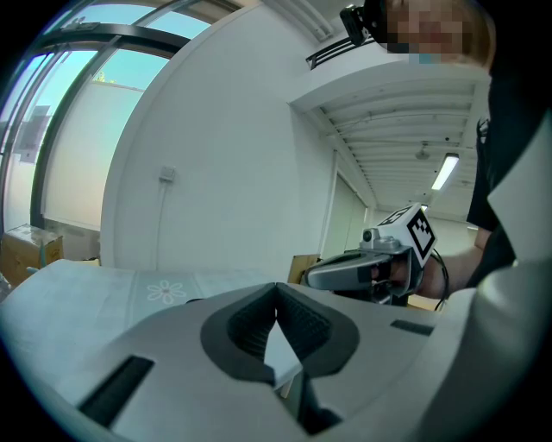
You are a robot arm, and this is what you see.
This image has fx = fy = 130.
How far back from the lens is the spot at pixel (392, 203)? Give it in feet. Format: JSON
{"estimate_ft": 11.6}
Work out how far the spot at pixel (231, 268) is from the camera's viewpoint. Give it in feet. Format: JSON
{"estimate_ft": 3.3}
How far is the spot at pixel (236, 246) from me, looking through this camera? Give it in feet. Format: JSON
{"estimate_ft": 3.3}
Which is nearer in depth, the spot at pixel (276, 337) or the spot at pixel (360, 160)? Format: JSON
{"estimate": "spot at pixel (276, 337)"}
The spot at pixel (231, 268) is how far from the spot at pixel (236, 246)? Give it in feet. Format: JSON
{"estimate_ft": 0.6}
The spot at pixel (338, 208) — depth? Give it in feet. Format: JSON
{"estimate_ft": 7.7}
